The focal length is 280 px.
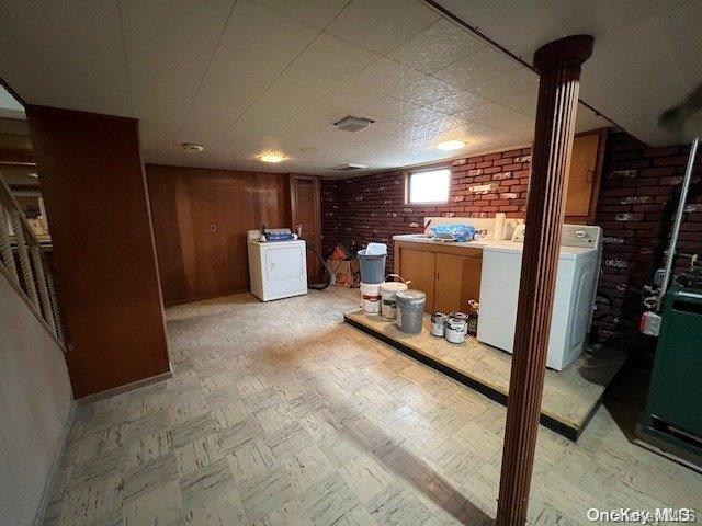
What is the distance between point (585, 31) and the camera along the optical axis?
0.95 meters

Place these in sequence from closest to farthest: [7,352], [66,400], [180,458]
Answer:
[7,352] → [180,458] → [66,400]

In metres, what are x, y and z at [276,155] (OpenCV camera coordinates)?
(-0.95, -1.38, 3.57)

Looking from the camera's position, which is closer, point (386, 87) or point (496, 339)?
point (386, 87)

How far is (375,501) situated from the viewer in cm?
139

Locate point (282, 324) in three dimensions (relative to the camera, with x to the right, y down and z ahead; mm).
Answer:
(-893, 808, 3637)

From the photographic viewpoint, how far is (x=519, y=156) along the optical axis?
10.4ft

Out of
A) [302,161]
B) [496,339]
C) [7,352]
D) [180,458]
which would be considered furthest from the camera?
[302,161]

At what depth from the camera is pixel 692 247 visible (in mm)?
2227

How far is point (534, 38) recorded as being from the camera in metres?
1.00

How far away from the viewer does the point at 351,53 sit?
1303 mm

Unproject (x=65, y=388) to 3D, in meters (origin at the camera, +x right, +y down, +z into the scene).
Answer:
(-2.04, 0.90, 1.99)

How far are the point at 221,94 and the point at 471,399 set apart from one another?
2744mm

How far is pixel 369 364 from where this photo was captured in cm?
262

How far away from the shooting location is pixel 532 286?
1017 mm

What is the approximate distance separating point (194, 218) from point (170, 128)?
2.39m

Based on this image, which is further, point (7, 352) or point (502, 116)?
point (502, 116)

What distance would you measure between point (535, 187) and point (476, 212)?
112 inches

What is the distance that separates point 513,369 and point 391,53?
149 cm

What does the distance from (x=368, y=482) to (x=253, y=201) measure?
465 centimetres

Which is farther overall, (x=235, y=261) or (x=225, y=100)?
(x=235, y=261)

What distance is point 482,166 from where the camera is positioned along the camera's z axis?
11.6ft

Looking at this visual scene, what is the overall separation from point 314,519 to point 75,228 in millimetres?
2414
